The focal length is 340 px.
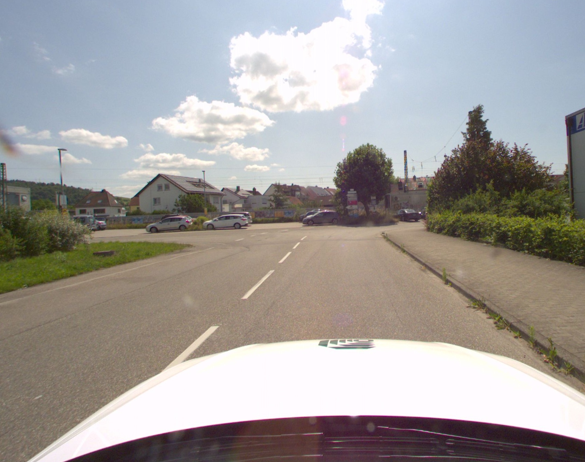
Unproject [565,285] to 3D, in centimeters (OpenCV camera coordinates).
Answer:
(452, 91, 502)

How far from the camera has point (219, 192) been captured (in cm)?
7802

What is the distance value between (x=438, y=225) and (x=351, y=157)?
71.0ft

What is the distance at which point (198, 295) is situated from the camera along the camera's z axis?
7189 mm

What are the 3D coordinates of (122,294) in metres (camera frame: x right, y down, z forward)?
(-3.70, 1.37, 8.26)

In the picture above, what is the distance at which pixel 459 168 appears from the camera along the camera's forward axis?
17.7 m

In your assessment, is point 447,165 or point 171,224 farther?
point 171,224

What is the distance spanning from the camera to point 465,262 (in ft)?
26.3

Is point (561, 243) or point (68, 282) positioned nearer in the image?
point (561, 243)

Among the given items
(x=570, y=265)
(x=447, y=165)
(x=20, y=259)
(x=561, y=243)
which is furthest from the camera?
(x=447, y=165)

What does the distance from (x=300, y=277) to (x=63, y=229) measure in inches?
669

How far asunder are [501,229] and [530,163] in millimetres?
10476

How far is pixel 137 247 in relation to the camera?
65.7 feet

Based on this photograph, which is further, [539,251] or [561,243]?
[539,251]

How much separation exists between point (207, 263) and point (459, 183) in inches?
548

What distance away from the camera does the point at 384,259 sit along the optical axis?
1036 cm

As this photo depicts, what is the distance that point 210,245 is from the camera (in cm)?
2007

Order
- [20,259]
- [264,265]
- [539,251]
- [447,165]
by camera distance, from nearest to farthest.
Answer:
[539,251]
[264,265]
[20,259]
[447,165]

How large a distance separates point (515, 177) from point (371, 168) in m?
20.1

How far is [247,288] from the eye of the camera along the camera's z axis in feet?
24.0

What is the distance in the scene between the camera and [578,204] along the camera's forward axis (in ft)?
47.3

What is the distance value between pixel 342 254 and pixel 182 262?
592cm

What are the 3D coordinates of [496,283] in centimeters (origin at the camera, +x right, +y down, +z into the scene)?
(372, 95, 569)
